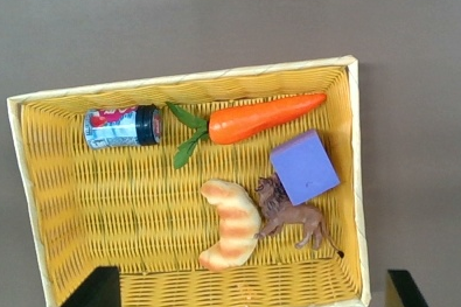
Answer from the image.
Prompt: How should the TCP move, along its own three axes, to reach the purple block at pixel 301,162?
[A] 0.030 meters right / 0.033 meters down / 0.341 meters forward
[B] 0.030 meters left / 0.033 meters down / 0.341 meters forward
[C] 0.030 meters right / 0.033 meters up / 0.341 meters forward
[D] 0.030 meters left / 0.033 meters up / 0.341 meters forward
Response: [A]

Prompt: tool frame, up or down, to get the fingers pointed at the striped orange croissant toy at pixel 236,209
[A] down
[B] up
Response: [A]

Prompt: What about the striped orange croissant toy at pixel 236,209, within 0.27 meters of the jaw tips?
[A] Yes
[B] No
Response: [B]

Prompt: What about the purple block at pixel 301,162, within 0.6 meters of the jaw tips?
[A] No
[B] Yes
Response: [B]

